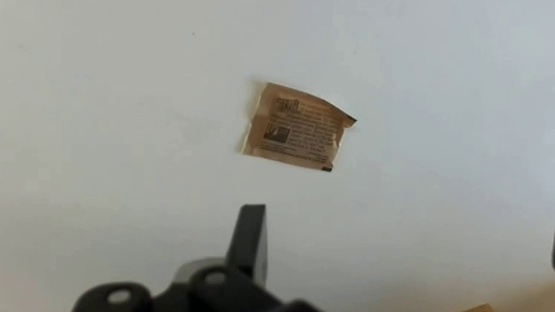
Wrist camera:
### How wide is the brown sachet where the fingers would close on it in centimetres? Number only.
6.0

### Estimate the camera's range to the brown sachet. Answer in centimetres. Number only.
33.9

